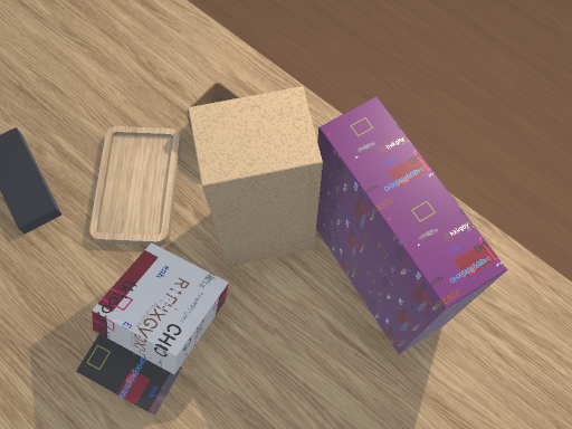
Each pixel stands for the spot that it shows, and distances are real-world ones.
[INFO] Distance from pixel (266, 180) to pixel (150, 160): 29.5 centimetres
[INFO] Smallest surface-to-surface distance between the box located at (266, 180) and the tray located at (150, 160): 5.4 centimetres
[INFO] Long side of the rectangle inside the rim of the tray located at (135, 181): 13.4 centimetres
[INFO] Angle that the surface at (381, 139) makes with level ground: 0 degrees
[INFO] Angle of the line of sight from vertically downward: 21 degrees
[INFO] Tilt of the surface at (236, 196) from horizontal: 90 degrees
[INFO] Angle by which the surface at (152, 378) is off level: 0 degrees
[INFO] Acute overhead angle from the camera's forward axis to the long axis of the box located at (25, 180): 29 degrees
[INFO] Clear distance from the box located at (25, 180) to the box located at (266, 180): 18.9 centimetres
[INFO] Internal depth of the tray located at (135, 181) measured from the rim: 0.8 centimetres
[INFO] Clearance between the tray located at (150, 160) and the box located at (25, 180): 4.2 centimetres
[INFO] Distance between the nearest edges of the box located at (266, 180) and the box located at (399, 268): 0.5 centimetres
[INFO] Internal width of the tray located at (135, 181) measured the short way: 7.7 centimetres
